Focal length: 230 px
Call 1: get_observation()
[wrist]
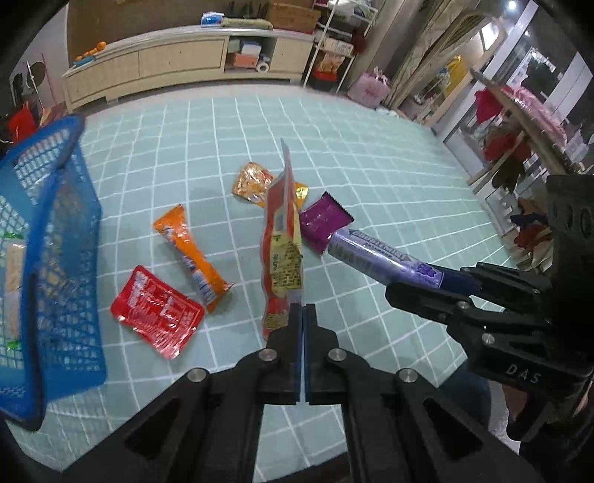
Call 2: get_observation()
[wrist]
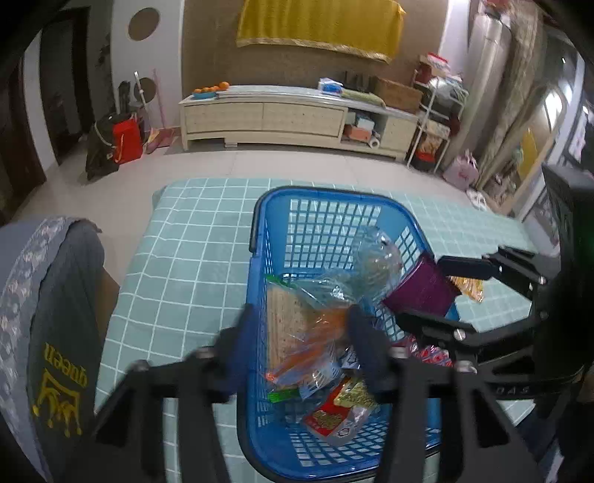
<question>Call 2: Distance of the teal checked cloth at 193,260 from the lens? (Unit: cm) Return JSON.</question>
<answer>{"answer_cm": 28.2}</answer>
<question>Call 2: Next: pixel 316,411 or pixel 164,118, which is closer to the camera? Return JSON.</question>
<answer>{"answer": "pixel 316,411"}</answer>
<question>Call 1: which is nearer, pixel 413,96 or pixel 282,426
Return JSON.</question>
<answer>{"answer": "pixel 282,426"}</answer>
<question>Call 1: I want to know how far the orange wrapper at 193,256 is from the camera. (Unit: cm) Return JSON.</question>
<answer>{"answer_cm": 16.4}</answer>
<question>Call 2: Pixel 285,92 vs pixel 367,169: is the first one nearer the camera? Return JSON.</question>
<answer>{"answer": true}</answer>
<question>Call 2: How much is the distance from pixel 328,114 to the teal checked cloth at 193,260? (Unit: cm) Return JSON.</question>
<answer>{"answer_cm": 135.3}</answer>
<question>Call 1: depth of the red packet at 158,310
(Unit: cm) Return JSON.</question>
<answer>{"answer_cm": 14.8}</answer>
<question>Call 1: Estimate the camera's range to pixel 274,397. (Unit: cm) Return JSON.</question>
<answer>{"answer_cm": 6.1}</answer>
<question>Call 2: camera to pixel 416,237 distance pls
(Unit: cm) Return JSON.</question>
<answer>{"answer_cm": 21.0}</answer>
